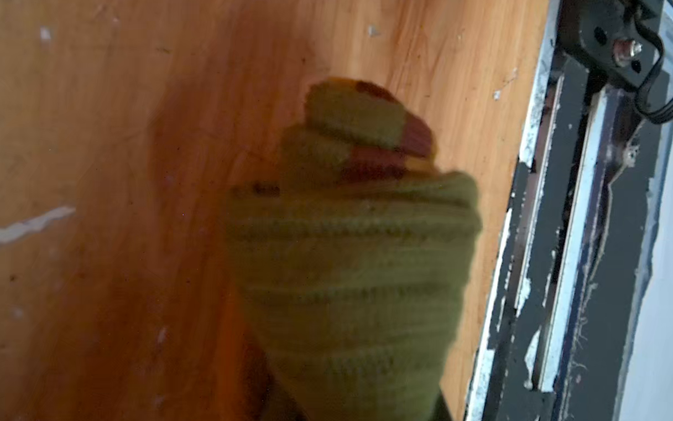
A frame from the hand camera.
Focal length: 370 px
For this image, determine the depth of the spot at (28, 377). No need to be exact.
~9 centimetres
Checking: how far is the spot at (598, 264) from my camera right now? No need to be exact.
~18 centimetres
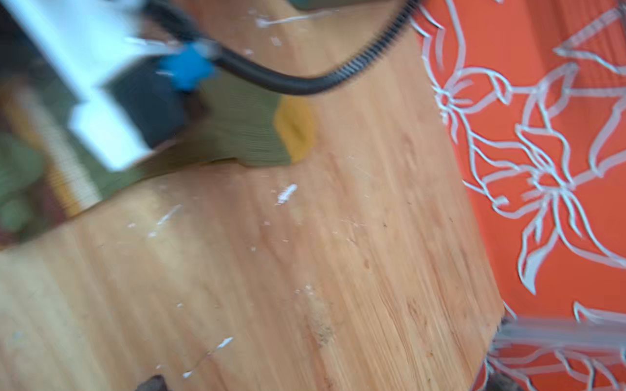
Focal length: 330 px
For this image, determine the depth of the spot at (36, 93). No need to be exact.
~21 centimetres
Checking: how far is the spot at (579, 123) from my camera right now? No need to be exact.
~50 centimetres
